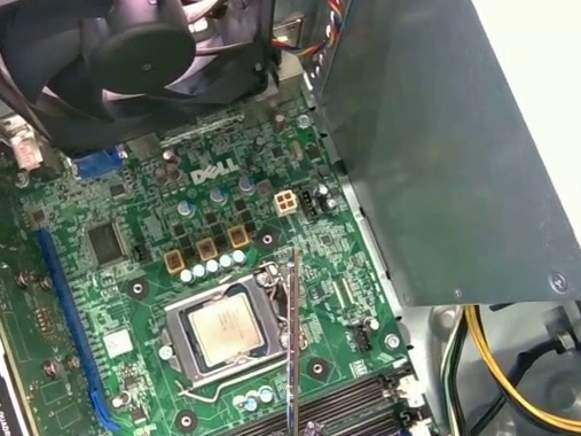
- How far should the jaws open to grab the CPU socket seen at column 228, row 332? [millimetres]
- ~56 mm.
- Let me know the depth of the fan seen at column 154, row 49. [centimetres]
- ~15.0 cm.
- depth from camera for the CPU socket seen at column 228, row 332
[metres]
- ~0.238 m.
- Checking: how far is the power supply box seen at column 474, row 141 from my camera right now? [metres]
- ~0.137 m.
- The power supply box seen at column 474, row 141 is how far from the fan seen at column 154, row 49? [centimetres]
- ~10.7 cm.
